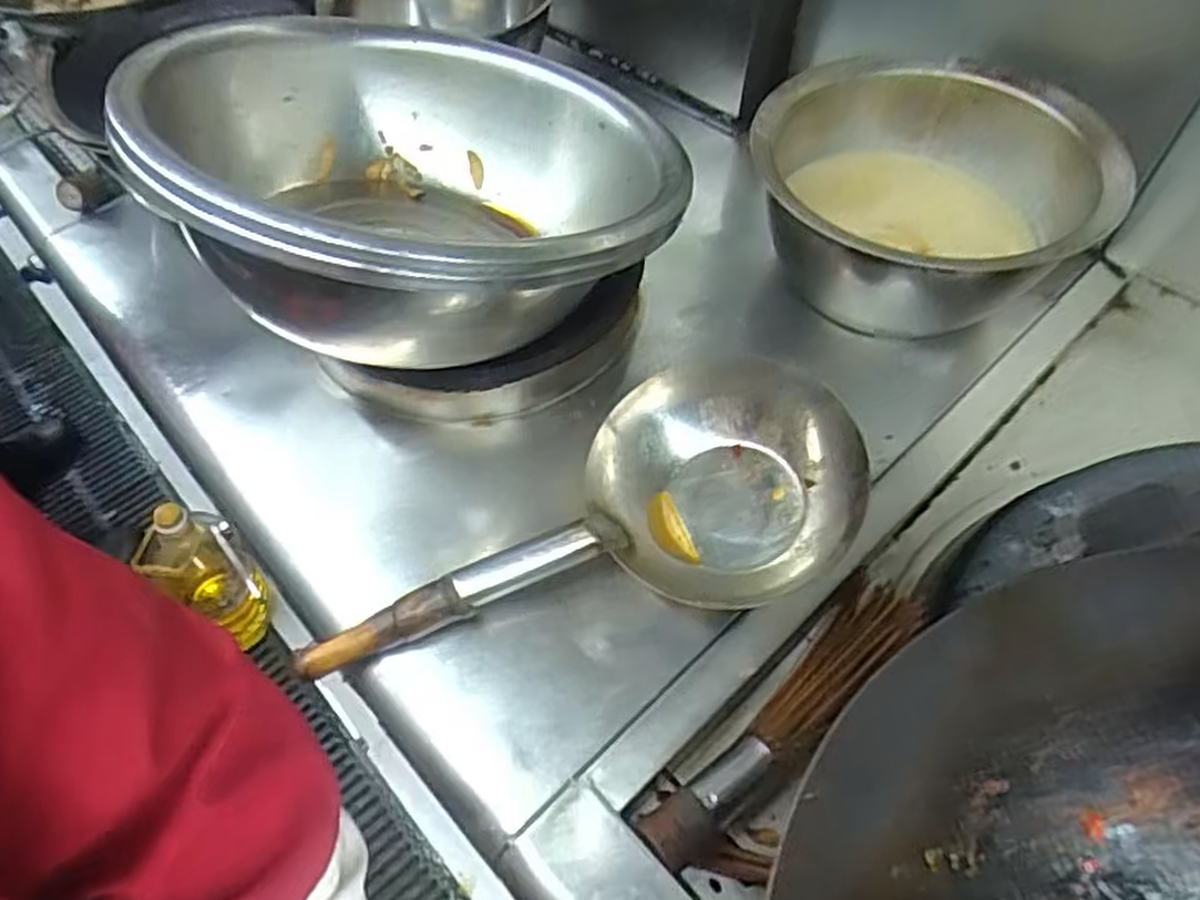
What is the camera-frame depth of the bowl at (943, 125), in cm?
77.6
